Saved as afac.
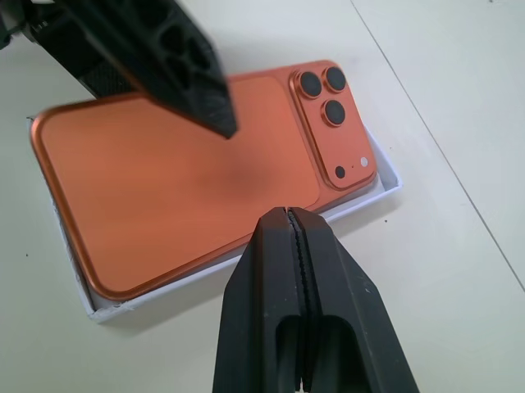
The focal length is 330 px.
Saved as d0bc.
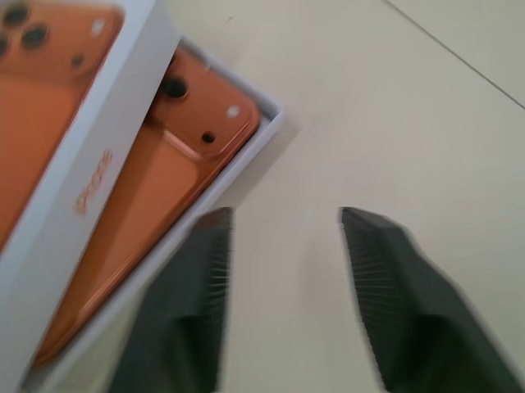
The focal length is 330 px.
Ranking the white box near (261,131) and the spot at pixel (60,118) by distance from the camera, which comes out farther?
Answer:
the white box near (261,131)
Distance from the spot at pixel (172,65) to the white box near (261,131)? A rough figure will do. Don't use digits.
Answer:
six centimetres
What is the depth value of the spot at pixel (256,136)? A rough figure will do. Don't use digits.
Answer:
eighteen centimetres
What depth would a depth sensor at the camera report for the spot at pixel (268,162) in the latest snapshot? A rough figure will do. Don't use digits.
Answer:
nineteen centimetres
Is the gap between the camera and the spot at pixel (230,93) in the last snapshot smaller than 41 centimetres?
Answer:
yep
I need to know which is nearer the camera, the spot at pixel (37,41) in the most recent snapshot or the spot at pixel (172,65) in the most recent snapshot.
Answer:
the spot at pixel (37,41) in the most recent snapshot
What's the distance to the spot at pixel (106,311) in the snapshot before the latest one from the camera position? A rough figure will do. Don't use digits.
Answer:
fourteen centimetres
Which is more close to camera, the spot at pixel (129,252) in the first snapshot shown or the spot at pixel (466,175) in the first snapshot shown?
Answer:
the spot at pixel (129,252) in the first snapshot shown
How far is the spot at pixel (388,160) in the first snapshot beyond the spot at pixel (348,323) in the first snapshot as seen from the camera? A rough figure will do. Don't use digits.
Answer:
sixteen centimetres
